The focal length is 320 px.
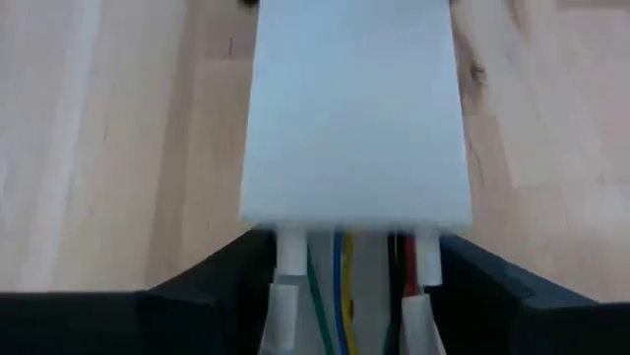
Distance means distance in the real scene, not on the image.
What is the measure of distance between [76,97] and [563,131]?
0.766ft

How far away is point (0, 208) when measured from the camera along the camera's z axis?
0.429ft

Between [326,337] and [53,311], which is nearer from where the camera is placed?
[53,311]

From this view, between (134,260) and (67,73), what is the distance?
3.84 inches

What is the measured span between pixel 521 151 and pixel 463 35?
0.07 metres

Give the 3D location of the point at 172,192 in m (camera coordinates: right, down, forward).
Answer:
(-0.063, 0.005, 0.138)

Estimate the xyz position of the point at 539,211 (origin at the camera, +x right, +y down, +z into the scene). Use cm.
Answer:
(9.9, 1.4, 14.1)

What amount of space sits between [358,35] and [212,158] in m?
0.08

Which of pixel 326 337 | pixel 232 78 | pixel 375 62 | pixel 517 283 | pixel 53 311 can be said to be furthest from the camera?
pixel 232 78

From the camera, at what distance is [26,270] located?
126mm

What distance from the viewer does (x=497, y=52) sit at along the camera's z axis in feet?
0.54

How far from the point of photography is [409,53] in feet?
0.28

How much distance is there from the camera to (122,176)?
13.8cm

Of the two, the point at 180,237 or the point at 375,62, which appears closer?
the point at 375,62

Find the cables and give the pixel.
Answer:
(339, 286)

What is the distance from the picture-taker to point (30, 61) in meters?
0.15

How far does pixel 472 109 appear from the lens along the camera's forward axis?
0.15m

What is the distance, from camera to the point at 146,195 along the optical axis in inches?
5.38
